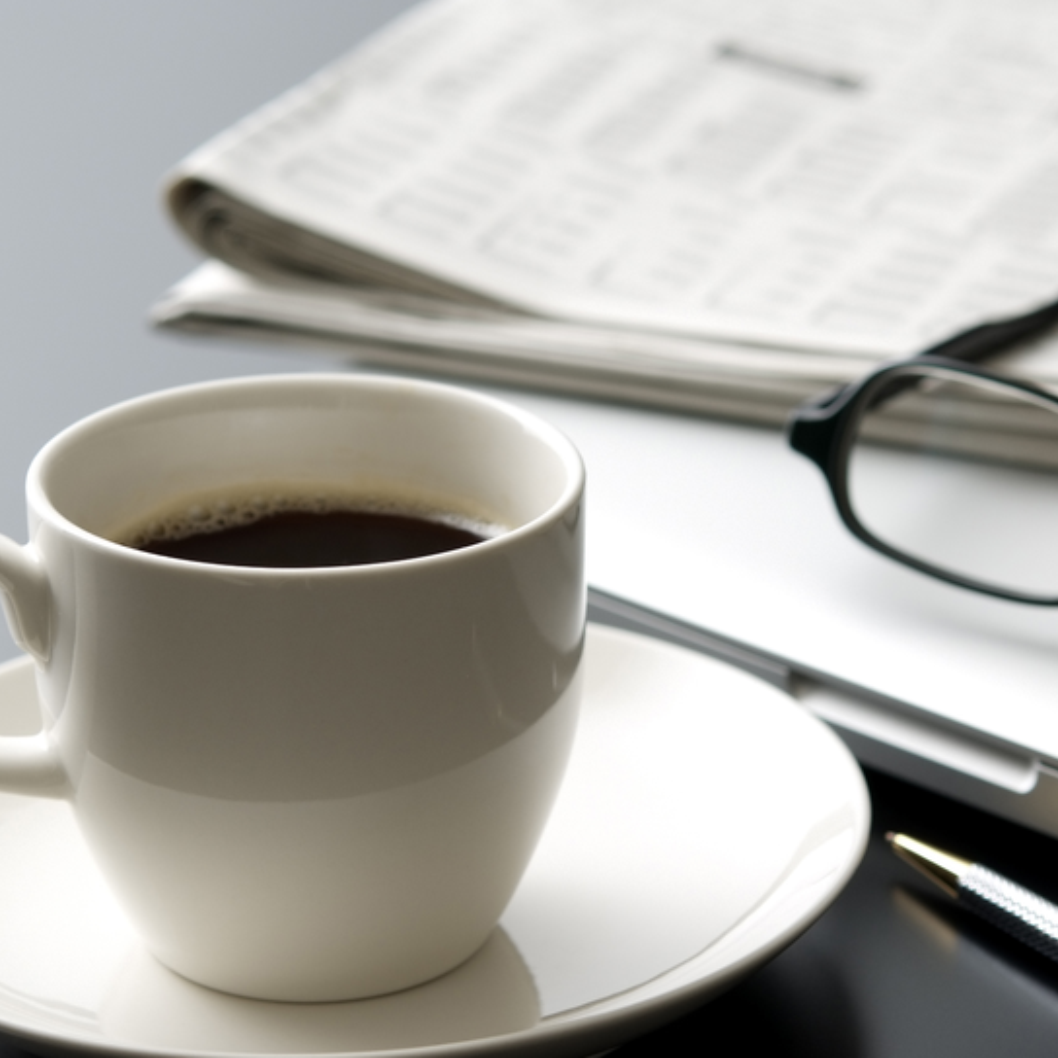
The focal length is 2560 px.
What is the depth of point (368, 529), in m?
0.383
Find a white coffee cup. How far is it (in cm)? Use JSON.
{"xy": [282, 679], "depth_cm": 33.3}
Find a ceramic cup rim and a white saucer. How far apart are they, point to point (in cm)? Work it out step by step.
Ceramic cup rim: at (271, 393), depth ≈ 38.3 cm
White saucer: at (555, 977), depth ≈ 36.0 cm
Difference in the image plane ≈ 9.4 cm
Depth difference = 38.3 − 36.0 = 2.3 cm
Total distance = √(difference in the image plane² + depth difference²) = √(9.4² + 2.3²) = 9.7 cm
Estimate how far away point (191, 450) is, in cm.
37.8
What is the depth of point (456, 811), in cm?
34.8
